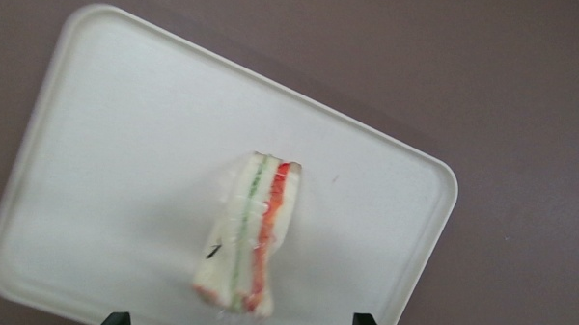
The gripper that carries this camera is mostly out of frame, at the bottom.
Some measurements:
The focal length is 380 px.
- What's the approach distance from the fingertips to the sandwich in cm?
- 18.8 cm
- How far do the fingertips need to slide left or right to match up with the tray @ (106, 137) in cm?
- left: 13.2 cm
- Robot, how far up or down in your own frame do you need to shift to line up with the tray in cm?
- up: 7.8 cm
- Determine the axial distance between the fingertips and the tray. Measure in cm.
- 17.7 cm
